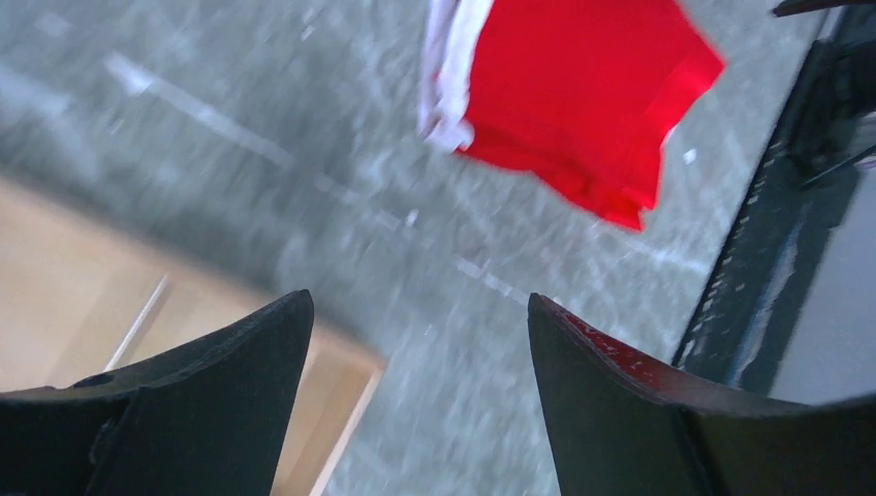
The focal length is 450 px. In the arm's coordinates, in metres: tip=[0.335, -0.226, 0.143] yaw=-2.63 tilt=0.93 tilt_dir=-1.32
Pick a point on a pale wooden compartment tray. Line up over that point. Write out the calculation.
Pale wooden compartment tray: at (107, 302)
Going straight down, the gripper lands at: (357, 278)
Gap right in the picture ≈ -0.126 m
Gap up in the picture ≈ -0.011 m
Picture right, in the arm's axes = (cos(yaw), sin(yaw)) = (cos(-2.63), sin(-2.63)) = (-0.872, -0.490)
Picture up, in the arm's axes = (-sin(yaw), cos(yaw)) = (0.490, -0.872)
Move = gap right * picture right + gap up * picture up = -0.126 * (-0.872, -0.490) + (-0.011) * (0.490, -0.872) = (0.104, 0.071) m
Goal = tip + move = (0.335, -0.226) + (0.104, 0.071) = (0.439, -0.155) m
Length of the move = sqrt(0.104^2 + 0.071^2) = 0.126 m
Lined up already (within 0.02 m)? 0.126 >= 0.02, so no
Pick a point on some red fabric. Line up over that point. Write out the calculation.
Red fabric: at (594, 69)
Going straight down, the gripper lands at: (357, 278)
Gap right in the picture ≈ 0.167 m
Gap up in the picture ≈ 0.148 m
Picture right, in the arm's axes = (cos(yaw), sin(yaw)) = (cos(-2.63), sin(-2.63)) = (-0.872, -0.490)
Picture up, in the arm's axes = (-sin(yaw), cos(yaw)) = (0.490, -0.872)
Move = gap right * picture right + gap up * picture up = 0.167 * (-0.872, -0.490) + 0.148 * (0.490, -0.872) = (-0.073, -0.211) m
Goal = tip + move = (0.335, -0.226) + (-0.073, -0.211) = (0.262, -0.437) m
Length of the move = sqrt((-0.073)^2 + (-0.211)^2) = 0.223 m
Lined up already (within 0.02 m)? 0.223 >= 0.02, so no
